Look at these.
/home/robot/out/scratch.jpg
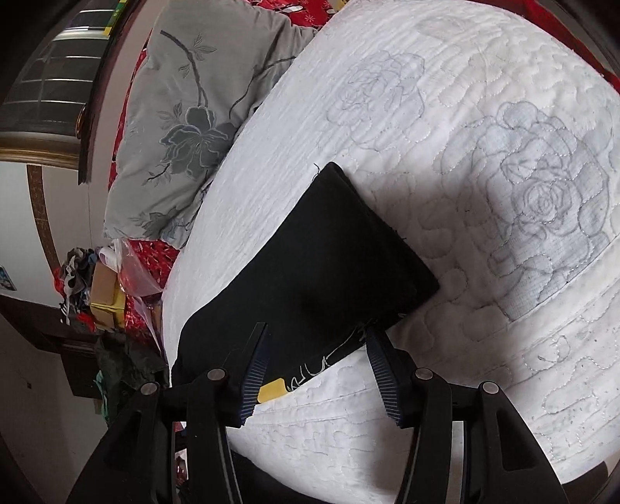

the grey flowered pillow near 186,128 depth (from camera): 33.1 centimeters.
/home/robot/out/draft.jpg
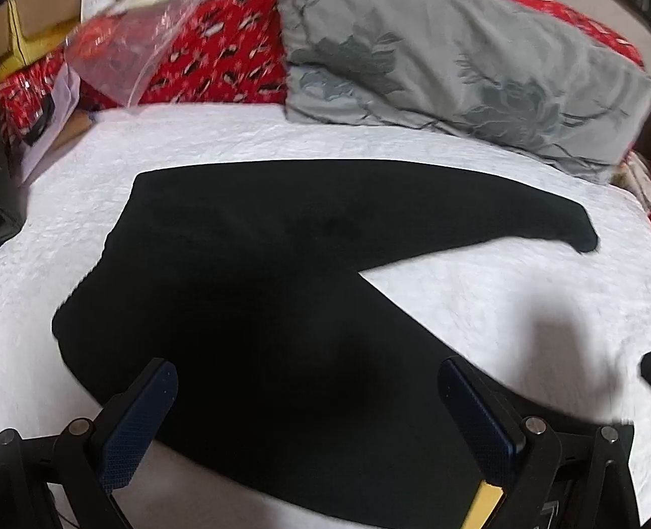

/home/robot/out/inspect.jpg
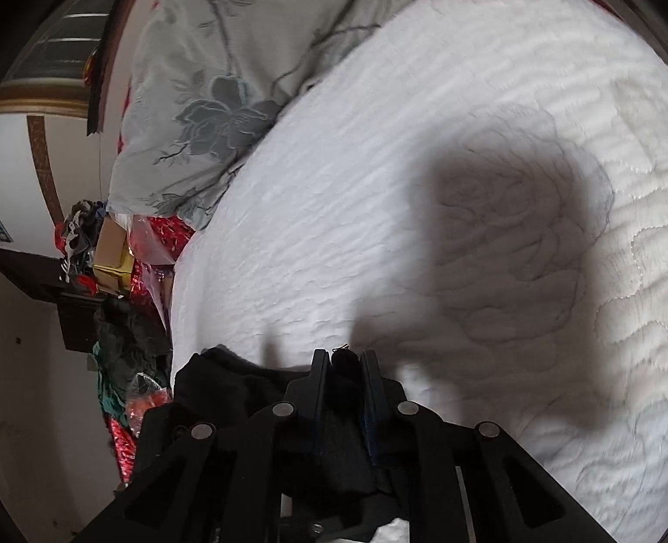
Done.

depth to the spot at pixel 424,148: 13.3 centimeters.
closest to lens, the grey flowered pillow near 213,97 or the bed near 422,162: The bed.
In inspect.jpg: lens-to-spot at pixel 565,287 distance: 7.2 centimeters.
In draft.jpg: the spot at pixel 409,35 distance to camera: 30.4 centimeters.
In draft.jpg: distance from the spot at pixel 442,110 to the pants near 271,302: 38.4 centimeters.
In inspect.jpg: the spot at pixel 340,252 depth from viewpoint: 17.4 centimeters.
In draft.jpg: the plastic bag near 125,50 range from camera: 39.1 centimeters.
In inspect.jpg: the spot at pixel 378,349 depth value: 13.8 centimeters.
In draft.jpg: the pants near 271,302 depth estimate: 21.6 centimeters.
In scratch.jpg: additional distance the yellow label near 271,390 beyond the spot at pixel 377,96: 5.0 centimeters.
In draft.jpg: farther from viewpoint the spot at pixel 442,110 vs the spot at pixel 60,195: The spot at pixel 442,110.
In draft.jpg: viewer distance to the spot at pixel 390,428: 17.5 centimeters.
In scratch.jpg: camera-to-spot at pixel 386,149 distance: 13.8 centimeters.
